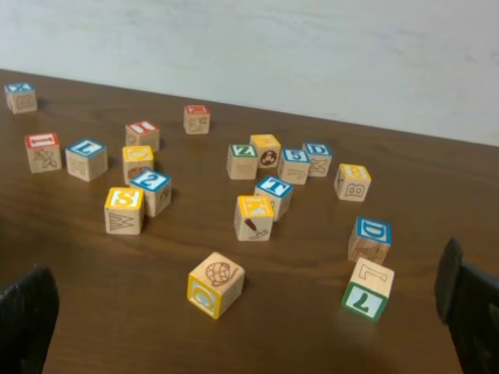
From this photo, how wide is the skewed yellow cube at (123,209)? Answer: Approximately 0.030 meters.
